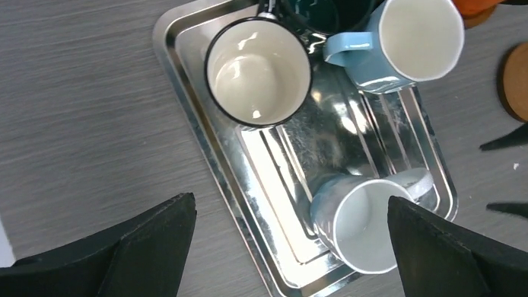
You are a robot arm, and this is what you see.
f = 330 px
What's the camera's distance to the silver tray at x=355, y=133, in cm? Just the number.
38.9
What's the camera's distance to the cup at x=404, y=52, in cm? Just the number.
31.8
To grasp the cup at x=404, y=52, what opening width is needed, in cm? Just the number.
7.4
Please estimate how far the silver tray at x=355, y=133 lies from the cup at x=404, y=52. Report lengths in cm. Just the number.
10.8
